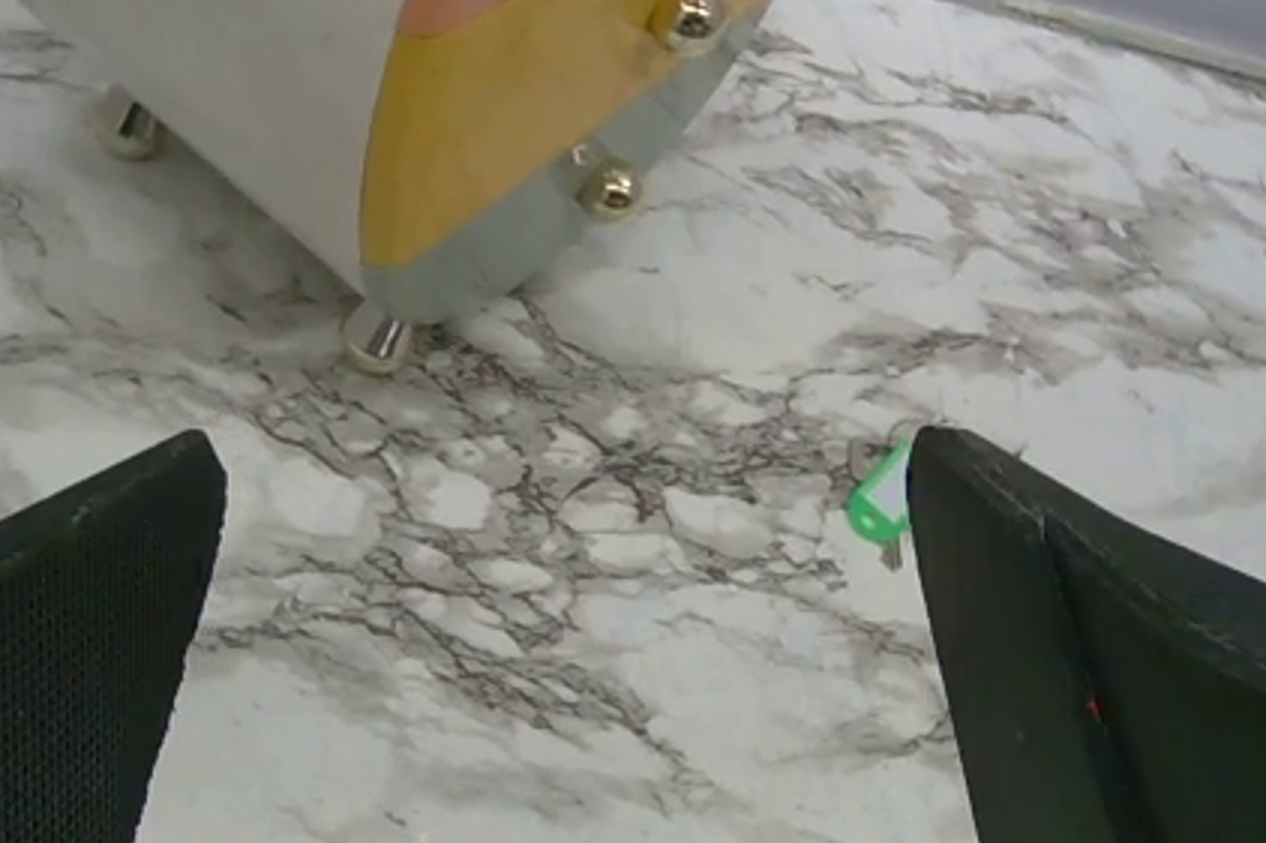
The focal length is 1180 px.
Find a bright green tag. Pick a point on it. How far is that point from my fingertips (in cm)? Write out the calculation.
Where the fingertips would meet: pixel (565, 456), depth ≈ 14.9 cm
Bright green tag: pixel (874, 511), depth ≈ 42.4 cm
Ahead = object depth - fingertip depth = 42.4 - 14.9 = 27.5 cm
Right of the fingertips ≈ 9.8 cm
Down from the fingertips ≈ 5.4 cm
Total distance = sqrt(ahead^2 + right^2 + down^2) = sqrt(27.5^2 + 9.8^2 + 5.4^2) = 29.7 cm
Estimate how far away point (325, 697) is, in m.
0.337
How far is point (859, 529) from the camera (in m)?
0.420
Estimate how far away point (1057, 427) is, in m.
0.477
